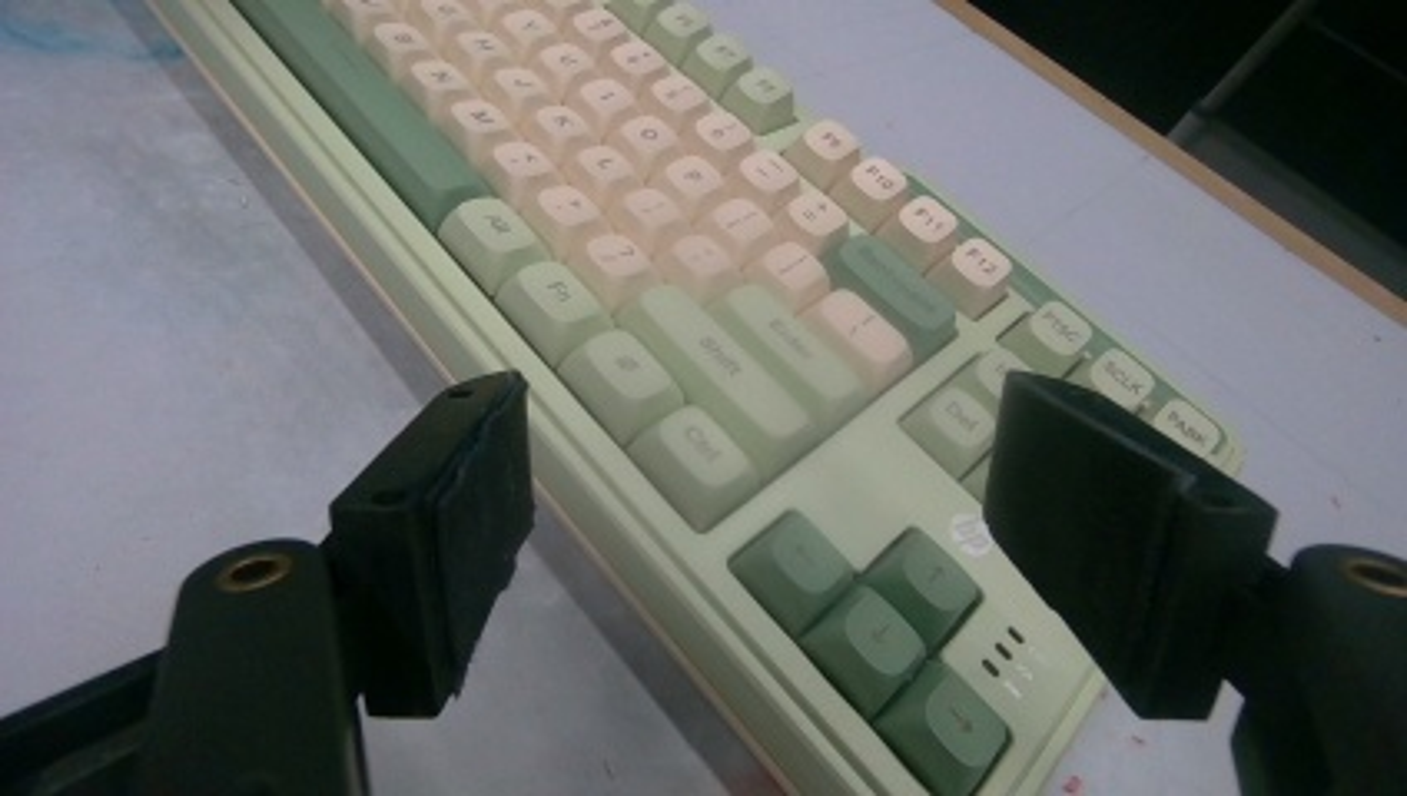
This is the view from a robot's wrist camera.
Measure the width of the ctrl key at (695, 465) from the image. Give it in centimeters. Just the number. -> 2.1
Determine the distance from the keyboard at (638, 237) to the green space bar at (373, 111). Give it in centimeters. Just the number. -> 7.2
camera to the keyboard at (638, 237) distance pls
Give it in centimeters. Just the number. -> 17.7
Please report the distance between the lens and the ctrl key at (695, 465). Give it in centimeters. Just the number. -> 14.0
